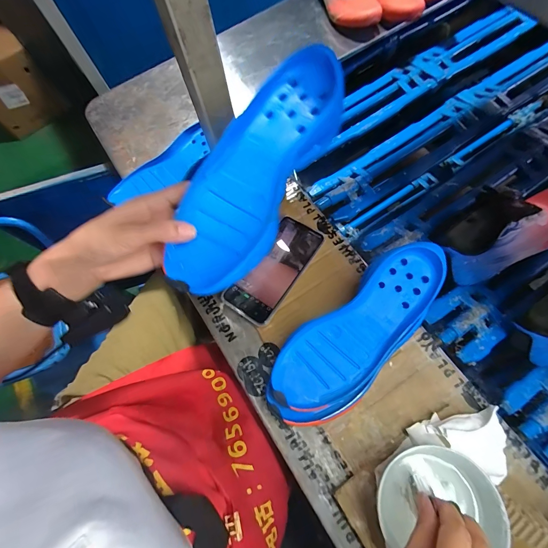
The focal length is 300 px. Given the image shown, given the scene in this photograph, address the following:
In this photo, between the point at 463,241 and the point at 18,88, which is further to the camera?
the point at 18,88

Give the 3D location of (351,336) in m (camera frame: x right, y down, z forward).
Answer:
(0.091, 0.073, 0.350)

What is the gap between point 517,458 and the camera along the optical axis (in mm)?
337

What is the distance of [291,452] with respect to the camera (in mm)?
361

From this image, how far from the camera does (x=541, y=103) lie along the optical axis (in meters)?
0.795

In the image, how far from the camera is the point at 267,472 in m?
0.401

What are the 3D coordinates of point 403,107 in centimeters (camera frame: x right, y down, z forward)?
(26.0, -33.4, 60.4)

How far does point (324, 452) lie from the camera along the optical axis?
0.358 metres

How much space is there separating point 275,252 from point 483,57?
64.3 cm

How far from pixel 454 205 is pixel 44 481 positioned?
0.599m

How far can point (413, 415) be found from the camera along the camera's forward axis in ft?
1.173

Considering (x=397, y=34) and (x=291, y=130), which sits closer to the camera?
(x=291, y=130)

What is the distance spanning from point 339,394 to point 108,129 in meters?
0.638

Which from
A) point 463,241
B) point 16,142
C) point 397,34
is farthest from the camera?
point 16,142

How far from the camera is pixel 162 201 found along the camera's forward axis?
281 mm

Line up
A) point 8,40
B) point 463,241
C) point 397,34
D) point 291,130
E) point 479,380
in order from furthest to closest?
point 8,40 > point 397,34 > point 479,380 > point 463,241 > point 291,130

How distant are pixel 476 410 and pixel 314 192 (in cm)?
39.8

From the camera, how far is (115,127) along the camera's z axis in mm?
597

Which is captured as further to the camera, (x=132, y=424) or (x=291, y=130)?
(x=132, y=424)

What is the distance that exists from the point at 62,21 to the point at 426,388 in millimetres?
1810

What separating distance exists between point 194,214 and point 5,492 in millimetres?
214

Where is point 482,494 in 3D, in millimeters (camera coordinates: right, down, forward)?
(196, 207, 283)

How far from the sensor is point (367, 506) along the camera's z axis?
32.3 centimetres
